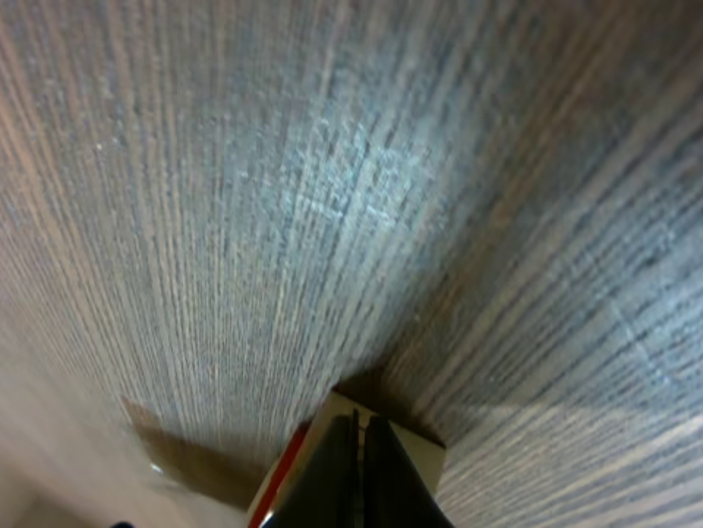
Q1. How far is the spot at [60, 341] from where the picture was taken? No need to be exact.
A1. Relative to the camera, the spot at [60, 341] sits at a depth of 17cm.

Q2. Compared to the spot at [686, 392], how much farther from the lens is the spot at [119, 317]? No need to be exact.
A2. Measured from the camera, the spot at [119, 317] sits behind the spot at [686, 392] by 6cm.

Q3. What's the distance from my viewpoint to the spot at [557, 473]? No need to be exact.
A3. Along the camera's viewing axis, the spot at [557, 473] is 10cm out.

